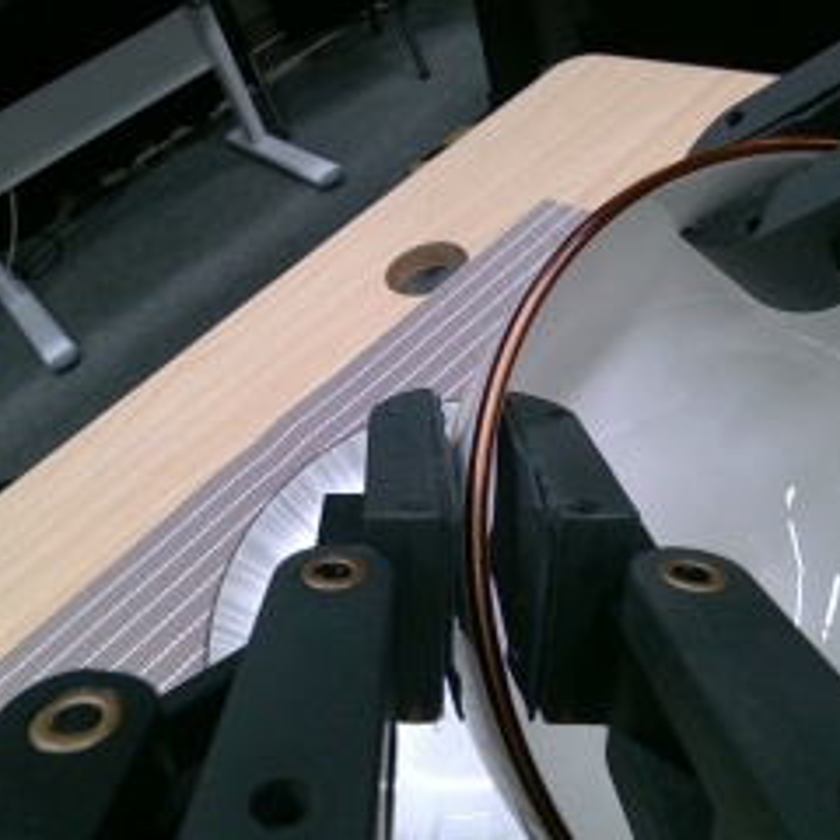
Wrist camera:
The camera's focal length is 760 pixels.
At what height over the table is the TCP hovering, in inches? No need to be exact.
6 inches
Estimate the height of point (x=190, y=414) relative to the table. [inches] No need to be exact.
0 inches
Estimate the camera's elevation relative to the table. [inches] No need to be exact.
9 inches
